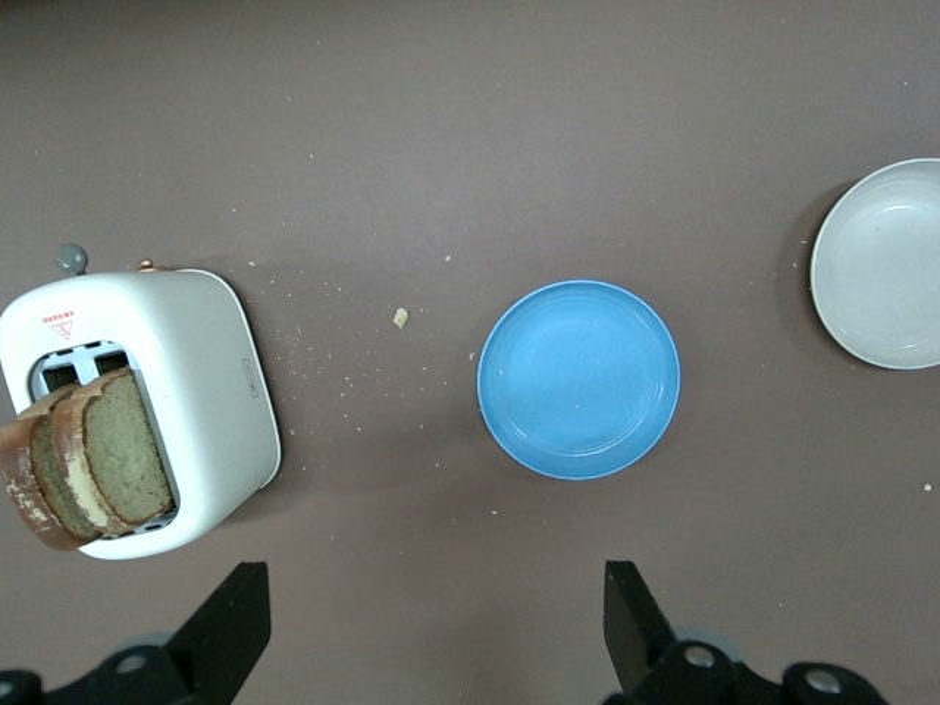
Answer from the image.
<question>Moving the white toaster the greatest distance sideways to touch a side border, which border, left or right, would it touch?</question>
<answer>Right.</answer>
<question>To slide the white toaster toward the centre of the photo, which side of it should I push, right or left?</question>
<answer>Left.</answer>
